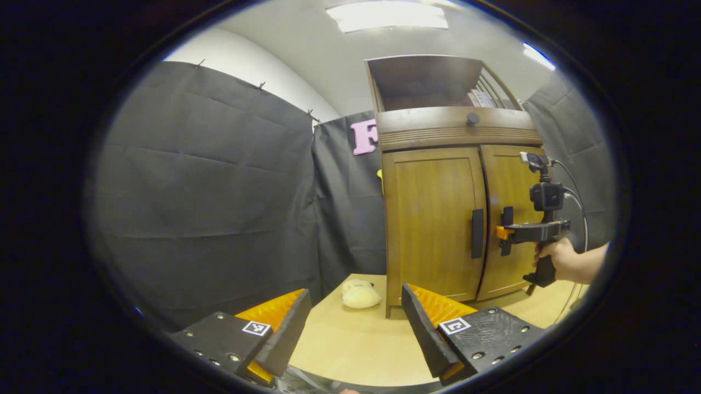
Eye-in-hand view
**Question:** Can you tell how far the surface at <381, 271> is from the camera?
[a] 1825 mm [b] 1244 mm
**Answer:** [b]

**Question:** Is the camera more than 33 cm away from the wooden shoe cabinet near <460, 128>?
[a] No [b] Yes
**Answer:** [b]

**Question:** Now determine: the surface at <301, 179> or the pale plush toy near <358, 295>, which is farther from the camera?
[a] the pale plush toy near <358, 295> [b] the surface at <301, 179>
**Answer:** [b]

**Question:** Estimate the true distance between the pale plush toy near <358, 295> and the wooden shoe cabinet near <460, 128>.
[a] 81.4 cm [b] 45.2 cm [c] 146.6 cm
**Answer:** [a]

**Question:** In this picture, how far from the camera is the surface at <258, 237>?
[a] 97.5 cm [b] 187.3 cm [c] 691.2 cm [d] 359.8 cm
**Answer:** [a]

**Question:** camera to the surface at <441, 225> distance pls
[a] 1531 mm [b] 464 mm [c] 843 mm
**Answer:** [b]

